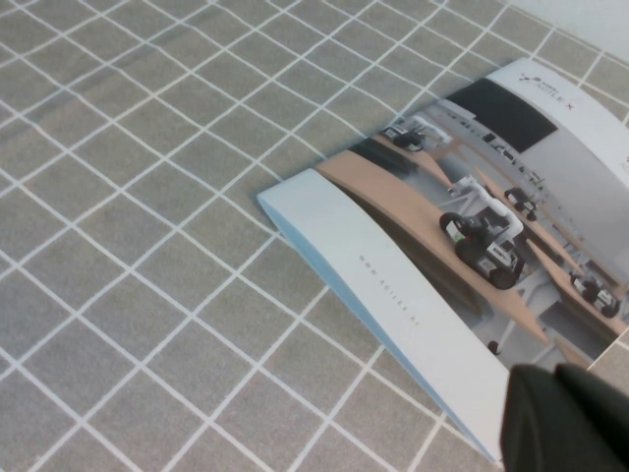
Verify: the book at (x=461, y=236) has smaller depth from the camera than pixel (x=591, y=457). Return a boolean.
False

